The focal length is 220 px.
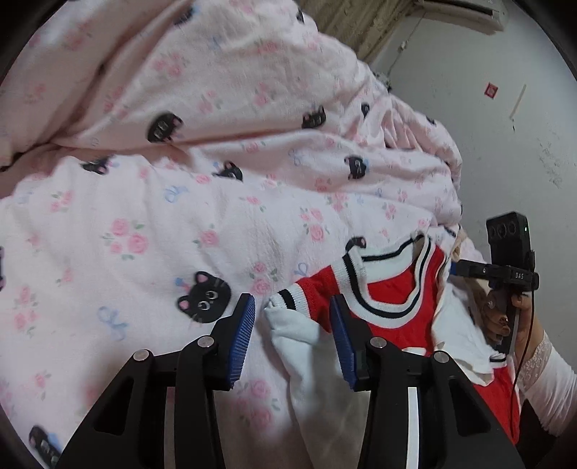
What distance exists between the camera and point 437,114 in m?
1.099

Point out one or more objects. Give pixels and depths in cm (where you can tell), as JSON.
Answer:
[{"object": "red-and-white garment", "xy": [390, 289], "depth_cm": 16.8}, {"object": "pink cat-print duvet", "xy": [180, 216], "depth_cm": 11.7}, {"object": "white wall", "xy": [487, 144]}, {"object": "white sleeve", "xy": [299, 336], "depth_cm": 10.7}]

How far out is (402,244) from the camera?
0.205 meters

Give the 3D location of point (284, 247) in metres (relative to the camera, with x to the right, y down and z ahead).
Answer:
(-0.003, 0.002, 0.137)

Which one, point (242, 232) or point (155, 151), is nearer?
point (242, 232)

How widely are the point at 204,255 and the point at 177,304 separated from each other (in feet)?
0.099

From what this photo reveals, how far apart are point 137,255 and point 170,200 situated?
39 millimetres

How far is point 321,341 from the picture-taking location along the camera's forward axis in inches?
4.28

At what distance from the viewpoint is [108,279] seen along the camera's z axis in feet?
0.283

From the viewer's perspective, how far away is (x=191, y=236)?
11.5 cm

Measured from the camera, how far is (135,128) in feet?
0.419

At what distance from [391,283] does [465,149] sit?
4.786ft

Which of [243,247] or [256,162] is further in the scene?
[256,162]

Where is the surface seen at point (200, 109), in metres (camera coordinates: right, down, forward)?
(-0.071, -0.109, 0.144)

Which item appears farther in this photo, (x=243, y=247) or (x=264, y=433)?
(x=243, y=247)

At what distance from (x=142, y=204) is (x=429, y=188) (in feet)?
1.185

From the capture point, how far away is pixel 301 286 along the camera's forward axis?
12.4cm

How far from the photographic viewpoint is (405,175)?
0.262 meters
